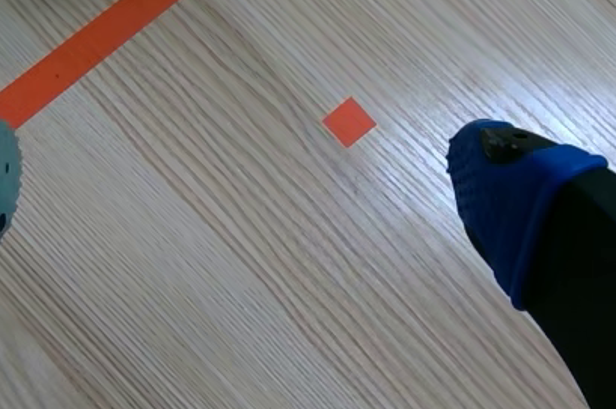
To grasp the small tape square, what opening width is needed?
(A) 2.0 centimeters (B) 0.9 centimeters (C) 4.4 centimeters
A

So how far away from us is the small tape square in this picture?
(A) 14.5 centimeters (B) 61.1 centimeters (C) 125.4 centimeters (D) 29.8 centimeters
D

